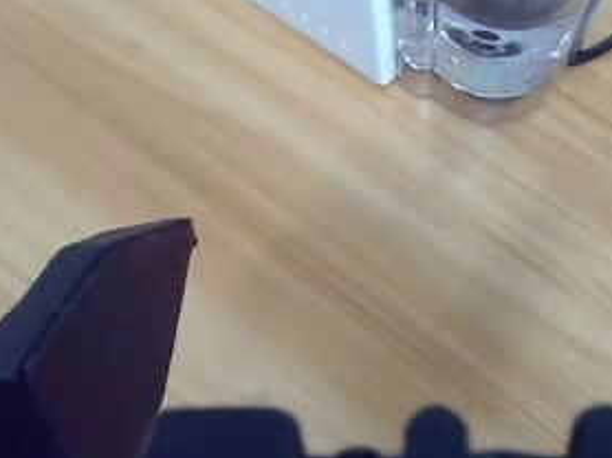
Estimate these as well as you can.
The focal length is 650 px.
**Question:** What's the 3D distance pixel (236, 254) to pixel (434, 331) (centimetres)?
**Answer:** ~9.8cm

**Question:** Can you tell if pixel (401, 106) is more than 20cm away from the camera?
**Answer:** yes

**Question:** Does pixel (58, 417) appear deeper in the image than pixel (236, 254)?
**Answer:** no

**Question:** Depth to pixel (113, 80), please. Answer in centimetres.
**Answer:** ~35.0cm

